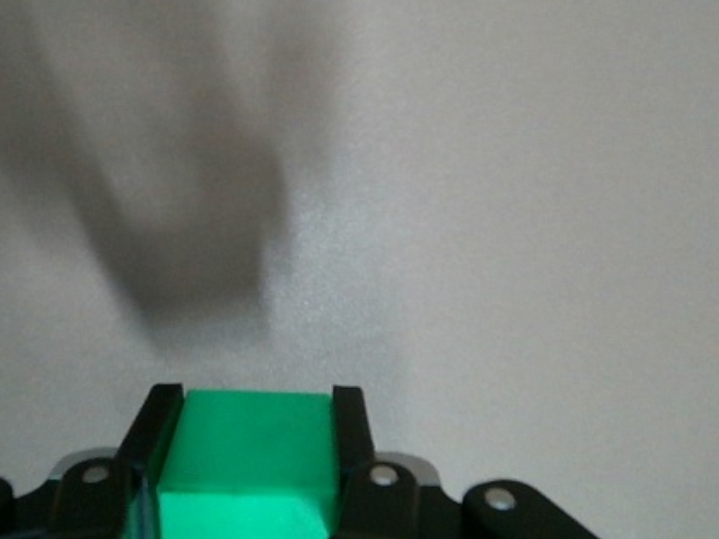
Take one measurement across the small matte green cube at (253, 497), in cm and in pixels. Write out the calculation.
Actual size ~ 3.1 cm
Edges: (158, 497), (337, 497)
Size in pixels = 337 - 158 = 179 px
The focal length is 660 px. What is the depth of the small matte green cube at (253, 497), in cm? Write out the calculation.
Distance = focal length * actual size / size in pixels = 660 * 3.1 / 179 = 11.4 cm
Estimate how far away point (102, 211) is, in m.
0.181
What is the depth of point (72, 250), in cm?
18.5
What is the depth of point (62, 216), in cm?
18.0
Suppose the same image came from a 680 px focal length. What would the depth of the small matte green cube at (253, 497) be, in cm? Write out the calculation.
Distance = focal length * actual size / size in pixels = 680 * 3.1 / 179 = 11.8 cm
